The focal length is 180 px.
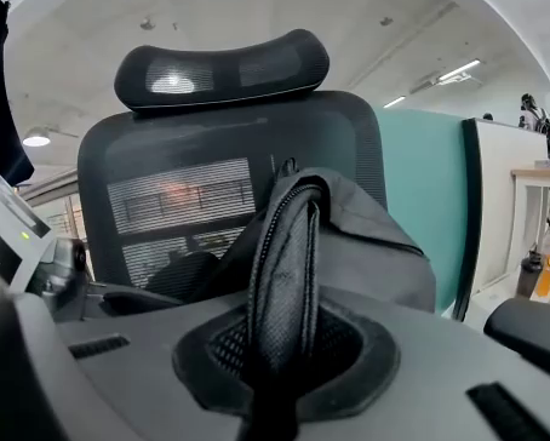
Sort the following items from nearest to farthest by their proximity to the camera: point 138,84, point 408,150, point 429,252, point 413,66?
point 138,84 < point 408,150 < point 429,252 < point 413,66

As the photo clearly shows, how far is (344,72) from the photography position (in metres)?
3.288

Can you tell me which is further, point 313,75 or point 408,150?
point 408,150

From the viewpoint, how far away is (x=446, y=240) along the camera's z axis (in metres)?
0.486

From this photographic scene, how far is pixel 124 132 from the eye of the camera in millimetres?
230

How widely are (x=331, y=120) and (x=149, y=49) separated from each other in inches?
13.67

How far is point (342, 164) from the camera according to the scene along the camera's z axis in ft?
0.879

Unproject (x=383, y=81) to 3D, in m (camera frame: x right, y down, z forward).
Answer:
(2.792, -3.553, 3.447)

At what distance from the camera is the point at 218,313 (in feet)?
0.252

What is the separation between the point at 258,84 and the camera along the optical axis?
0.255 metres

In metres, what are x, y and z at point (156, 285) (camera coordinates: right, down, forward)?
(-0.156, 0.088, 0.221)

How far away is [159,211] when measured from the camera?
242 millimetres

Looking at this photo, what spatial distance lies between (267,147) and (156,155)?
0.552 feet

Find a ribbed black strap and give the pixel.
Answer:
(282,261)

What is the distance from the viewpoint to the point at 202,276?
0.754ft

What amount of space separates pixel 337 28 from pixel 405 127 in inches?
135.99

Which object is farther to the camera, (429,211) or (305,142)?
(429,211)

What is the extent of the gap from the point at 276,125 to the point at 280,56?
138 millimetres
